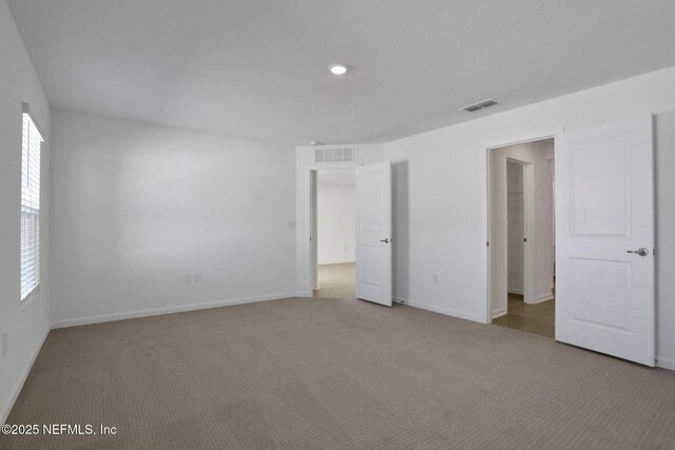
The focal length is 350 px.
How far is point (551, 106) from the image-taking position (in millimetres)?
3637

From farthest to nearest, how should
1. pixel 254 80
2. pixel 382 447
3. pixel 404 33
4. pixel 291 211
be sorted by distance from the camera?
pixel 291 211 > pixel 254 80 > pixel 404 33 > pixel 382 447

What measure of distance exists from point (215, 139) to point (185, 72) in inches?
83.5

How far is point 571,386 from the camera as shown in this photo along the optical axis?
100.0 inches

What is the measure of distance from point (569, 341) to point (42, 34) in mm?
5095

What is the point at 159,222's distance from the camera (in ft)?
15.4

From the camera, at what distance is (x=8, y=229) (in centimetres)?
226

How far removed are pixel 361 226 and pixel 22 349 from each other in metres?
4.14

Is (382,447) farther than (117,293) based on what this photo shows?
No

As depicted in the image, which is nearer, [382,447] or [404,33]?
[382,447]

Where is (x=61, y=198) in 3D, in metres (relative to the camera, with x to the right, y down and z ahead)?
(-3.21, -0.31, 4.05)

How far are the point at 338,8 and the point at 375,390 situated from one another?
2.55m

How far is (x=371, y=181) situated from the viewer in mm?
5371

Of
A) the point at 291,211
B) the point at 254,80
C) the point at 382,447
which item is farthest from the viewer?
the point at 291,211

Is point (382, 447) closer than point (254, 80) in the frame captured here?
Yes

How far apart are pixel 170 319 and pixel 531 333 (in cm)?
428

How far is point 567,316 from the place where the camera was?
135 inches

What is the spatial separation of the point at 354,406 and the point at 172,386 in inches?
53.3

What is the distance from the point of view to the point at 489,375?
8.95ft

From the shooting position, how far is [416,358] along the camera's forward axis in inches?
121

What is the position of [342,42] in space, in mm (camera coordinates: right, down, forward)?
(35, -1330, 2535)

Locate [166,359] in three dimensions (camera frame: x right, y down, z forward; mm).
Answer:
(-1504, 1184, 3051)

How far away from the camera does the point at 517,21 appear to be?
2271mm
